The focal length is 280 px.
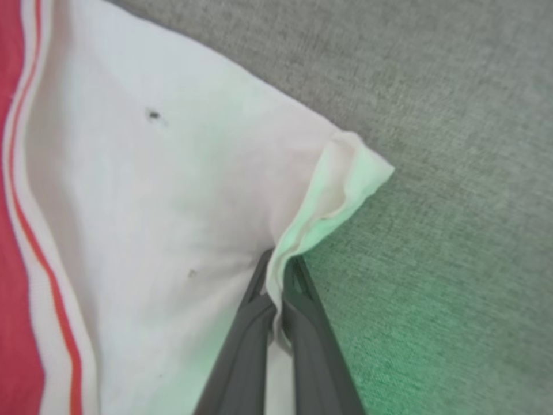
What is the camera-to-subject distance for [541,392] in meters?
0.09

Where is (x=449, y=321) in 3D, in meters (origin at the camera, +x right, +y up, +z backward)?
(0.055, -0.037, -0.091)

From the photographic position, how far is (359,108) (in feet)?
0.28

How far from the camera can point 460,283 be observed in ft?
0.29

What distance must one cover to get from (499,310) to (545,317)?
16 millimetres

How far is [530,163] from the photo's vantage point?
3.41 inches

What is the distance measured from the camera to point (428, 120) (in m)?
0.09

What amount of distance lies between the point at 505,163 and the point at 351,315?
0.07 metres

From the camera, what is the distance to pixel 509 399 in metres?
0.09

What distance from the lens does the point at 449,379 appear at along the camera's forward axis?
0.09m

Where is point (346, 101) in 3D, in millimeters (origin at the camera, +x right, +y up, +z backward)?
(21, 32, -87)

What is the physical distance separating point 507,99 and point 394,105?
3.5 cm

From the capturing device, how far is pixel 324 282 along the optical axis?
91 millimetres

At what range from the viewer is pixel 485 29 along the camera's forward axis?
0.278 feet

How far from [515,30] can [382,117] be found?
0.05 m

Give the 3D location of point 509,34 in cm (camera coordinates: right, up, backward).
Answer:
(7.1, 5.3, -8.5)

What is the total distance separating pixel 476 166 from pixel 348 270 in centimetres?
5.0

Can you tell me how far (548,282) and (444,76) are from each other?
0.07m
